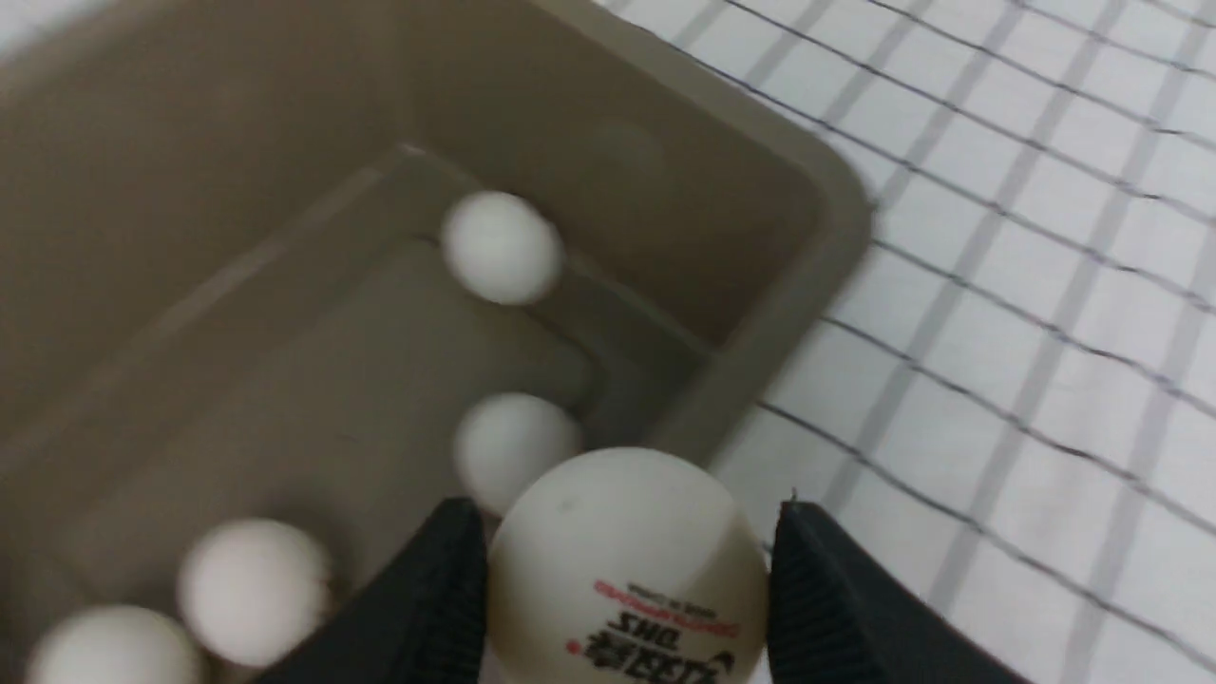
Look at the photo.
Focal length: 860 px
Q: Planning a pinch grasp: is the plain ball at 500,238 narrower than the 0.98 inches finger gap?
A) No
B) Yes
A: A
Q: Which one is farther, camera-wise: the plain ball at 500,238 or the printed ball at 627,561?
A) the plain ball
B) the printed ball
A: A
